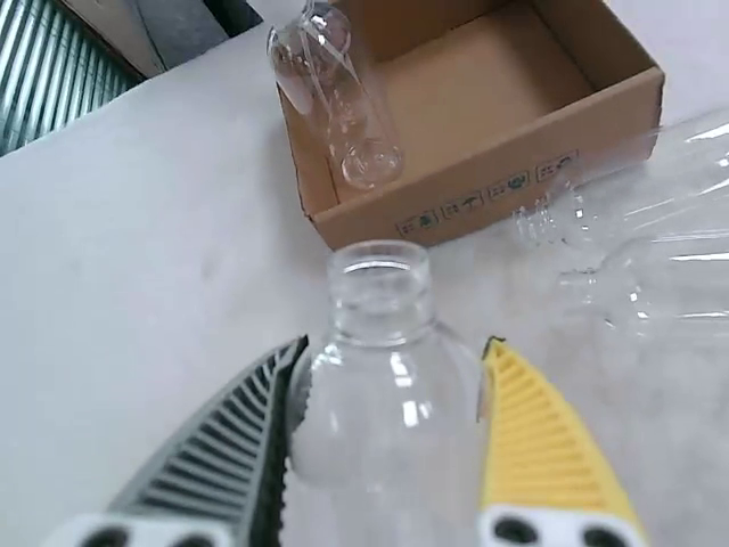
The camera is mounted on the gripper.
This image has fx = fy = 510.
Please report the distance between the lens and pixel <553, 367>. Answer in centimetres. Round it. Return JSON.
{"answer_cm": 21}
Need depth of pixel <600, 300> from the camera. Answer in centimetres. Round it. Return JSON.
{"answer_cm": 22}
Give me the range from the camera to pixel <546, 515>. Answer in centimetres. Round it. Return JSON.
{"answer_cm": 8}
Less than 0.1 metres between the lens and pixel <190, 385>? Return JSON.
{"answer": false}
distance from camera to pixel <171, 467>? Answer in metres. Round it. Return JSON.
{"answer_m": 0.08}
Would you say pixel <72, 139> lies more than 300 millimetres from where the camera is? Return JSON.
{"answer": true}
